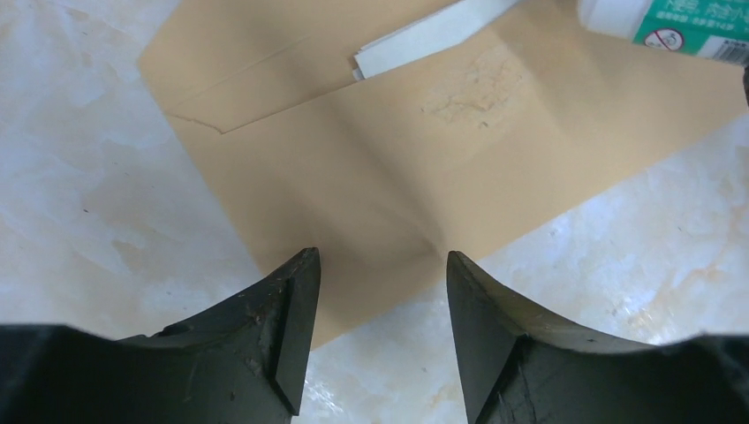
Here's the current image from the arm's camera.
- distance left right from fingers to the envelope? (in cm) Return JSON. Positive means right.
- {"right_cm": 1.0}
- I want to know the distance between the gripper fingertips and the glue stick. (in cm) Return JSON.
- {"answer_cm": 12.1}
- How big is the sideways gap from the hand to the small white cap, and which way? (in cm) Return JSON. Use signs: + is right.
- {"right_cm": 7.0}
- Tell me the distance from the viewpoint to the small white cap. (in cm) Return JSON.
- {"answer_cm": 11.4}
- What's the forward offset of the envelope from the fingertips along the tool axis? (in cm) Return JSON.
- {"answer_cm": 3.2}
